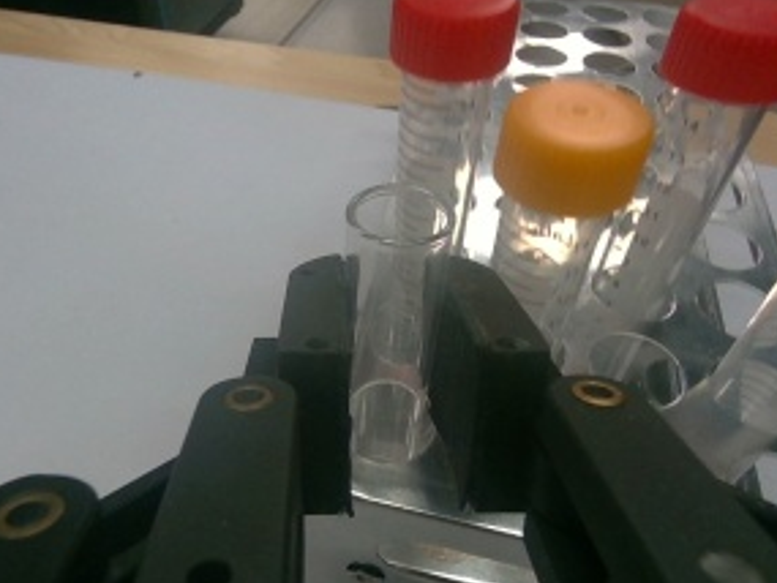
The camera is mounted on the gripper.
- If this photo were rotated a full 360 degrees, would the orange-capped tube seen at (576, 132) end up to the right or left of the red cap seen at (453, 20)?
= right
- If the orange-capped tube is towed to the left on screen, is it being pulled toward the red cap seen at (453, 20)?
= yes
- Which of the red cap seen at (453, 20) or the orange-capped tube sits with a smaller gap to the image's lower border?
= the orange-capped tube
